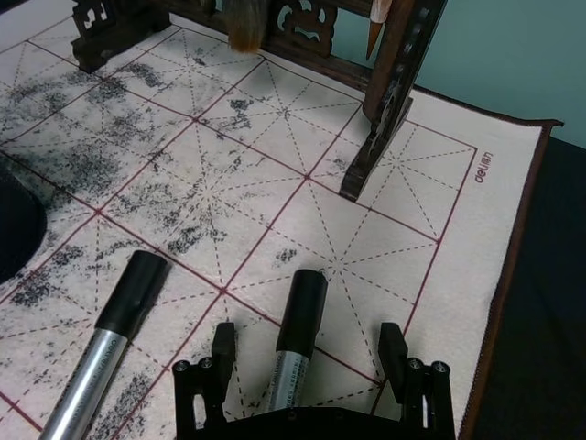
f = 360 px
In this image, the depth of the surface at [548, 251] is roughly 23.0 cm.
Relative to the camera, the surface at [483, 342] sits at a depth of 19.6 cm.
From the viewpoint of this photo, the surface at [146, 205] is 23.2 cm away.
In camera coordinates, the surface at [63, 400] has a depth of 15.9 cm.
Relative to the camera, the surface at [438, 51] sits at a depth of 29.1 cm.
